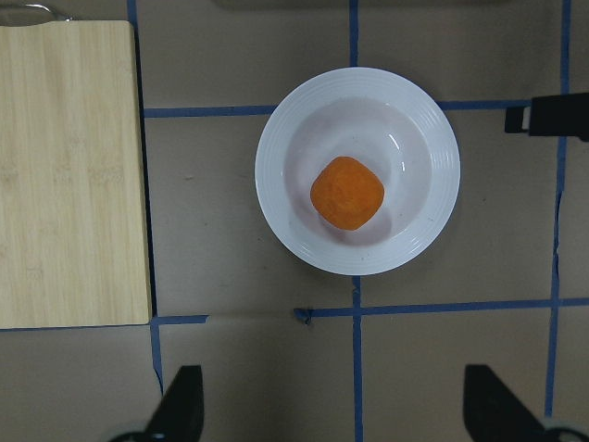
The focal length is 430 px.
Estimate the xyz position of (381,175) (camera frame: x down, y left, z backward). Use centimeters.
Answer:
(-5.2, -9.9, -49.1)

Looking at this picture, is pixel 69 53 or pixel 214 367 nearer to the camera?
pixel 69 53

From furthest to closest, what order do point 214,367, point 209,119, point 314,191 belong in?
1. point 214,367
2. point 209,119
3. point 314,191

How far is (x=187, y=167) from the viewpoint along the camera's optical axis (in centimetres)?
48.5

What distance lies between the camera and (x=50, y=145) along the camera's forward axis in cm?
47.0

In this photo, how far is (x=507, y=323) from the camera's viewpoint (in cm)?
52.4

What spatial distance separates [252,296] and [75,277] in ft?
0.66

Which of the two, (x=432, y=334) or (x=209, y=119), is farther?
(x=432, y=334)

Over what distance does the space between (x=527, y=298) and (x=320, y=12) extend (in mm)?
416

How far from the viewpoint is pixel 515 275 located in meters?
0.52

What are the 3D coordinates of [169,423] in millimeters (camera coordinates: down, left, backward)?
(54, 33, -114)

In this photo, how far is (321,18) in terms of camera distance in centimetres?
46.9

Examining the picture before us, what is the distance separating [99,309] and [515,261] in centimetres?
49.4

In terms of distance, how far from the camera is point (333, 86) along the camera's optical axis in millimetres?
454

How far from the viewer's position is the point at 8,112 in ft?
1.52

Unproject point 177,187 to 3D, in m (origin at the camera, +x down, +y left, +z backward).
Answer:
(-0.038, 0.133, -0.487)

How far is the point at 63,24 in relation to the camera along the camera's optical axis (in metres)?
0.46

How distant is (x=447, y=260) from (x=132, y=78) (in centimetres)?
41.4

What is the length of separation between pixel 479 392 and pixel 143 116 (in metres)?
0.44

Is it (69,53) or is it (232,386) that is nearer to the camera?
(69,53)

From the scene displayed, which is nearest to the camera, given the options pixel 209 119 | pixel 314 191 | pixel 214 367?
pixel 314 191

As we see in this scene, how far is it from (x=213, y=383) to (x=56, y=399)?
190 millimetres

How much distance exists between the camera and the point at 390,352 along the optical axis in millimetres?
524
